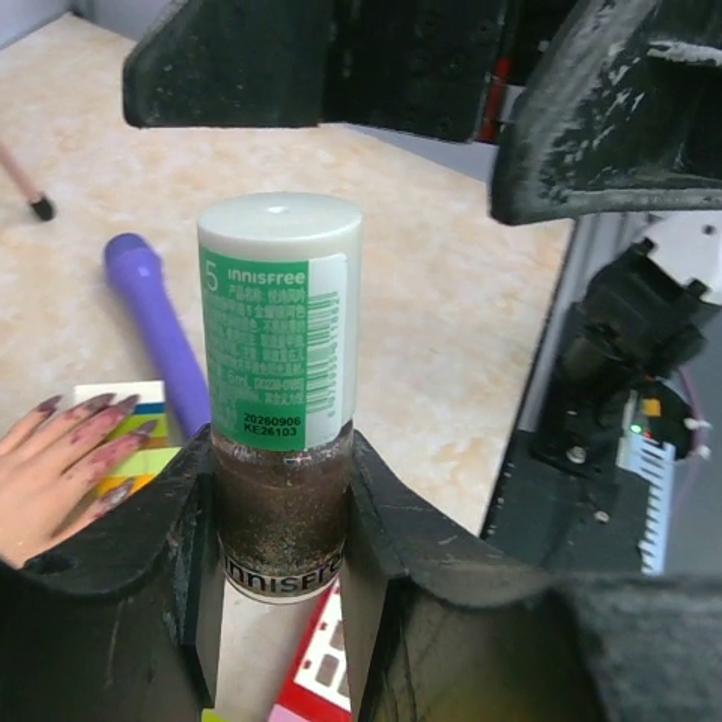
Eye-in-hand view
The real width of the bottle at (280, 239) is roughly 2 centimetres.
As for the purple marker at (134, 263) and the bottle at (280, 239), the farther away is the purple marker.
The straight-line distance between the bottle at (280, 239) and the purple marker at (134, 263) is 48 centimetres.
